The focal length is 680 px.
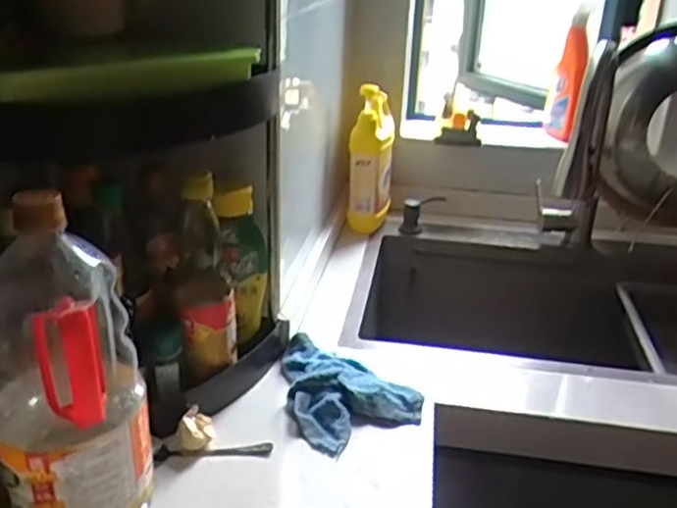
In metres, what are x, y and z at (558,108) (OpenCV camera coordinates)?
(0.396, -0.262, 1.226)

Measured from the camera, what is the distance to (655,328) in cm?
114.7

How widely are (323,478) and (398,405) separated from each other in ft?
0.40

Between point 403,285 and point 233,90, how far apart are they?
656 millimetres

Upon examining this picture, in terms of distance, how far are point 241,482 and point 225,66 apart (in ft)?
1.27

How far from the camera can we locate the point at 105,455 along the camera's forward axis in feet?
1.73

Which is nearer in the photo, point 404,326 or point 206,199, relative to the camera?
point 206,199

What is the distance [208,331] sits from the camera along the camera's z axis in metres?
0.71

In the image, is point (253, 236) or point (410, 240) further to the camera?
point (410, 240)

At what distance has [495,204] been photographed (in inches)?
48.05

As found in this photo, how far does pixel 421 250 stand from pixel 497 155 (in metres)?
0.28

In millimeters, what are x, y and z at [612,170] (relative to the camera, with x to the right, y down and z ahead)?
(482, -148, 1199)

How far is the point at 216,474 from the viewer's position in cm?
65.0

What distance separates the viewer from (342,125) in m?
1.14

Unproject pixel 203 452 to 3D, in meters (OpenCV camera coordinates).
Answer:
(-0.133, 0.195, 0.671)

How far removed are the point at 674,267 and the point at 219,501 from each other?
86.7 centimetres

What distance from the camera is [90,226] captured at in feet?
2.20

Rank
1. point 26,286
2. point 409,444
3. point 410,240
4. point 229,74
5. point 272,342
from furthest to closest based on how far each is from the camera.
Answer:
point 410,240 → point 272,342 → point 409,444 → point 229,74 → point 26,286

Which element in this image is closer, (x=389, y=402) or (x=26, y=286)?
(x=26, y=286)

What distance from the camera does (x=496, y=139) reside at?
1.37 m

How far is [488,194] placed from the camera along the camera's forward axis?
1.22 metres

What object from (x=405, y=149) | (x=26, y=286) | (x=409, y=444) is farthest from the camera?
(x=405, y=149)

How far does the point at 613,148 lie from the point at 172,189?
0.87 metres
